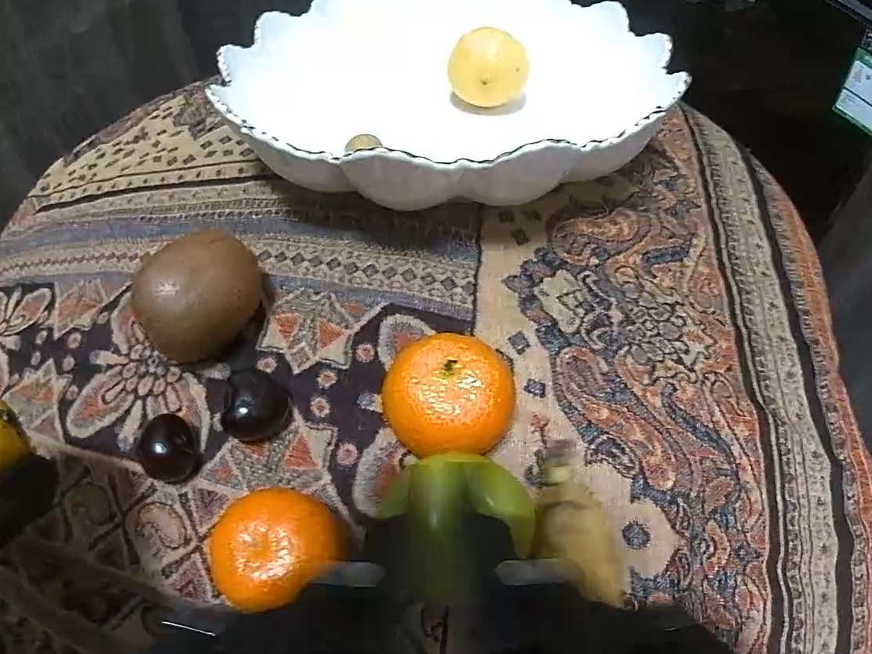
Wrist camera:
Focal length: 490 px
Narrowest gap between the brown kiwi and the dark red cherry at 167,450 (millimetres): 26
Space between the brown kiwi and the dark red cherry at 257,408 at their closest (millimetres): 18
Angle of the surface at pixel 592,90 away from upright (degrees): 55
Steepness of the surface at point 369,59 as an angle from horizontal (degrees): 28
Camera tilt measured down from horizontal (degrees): 55
